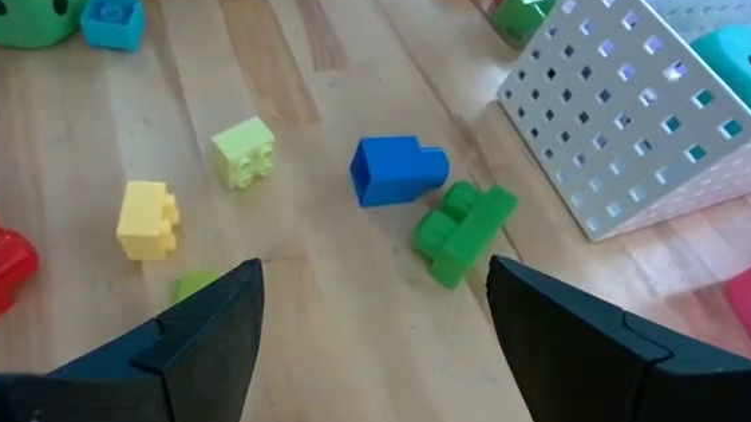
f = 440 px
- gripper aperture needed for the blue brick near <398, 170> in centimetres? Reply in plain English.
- Close to 4.3 centimetres.
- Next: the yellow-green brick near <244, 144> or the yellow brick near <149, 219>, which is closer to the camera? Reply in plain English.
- The yellow brick is in front.
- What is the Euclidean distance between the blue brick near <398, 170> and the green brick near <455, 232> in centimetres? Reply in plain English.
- Somewhere around 5.0 centimetres.
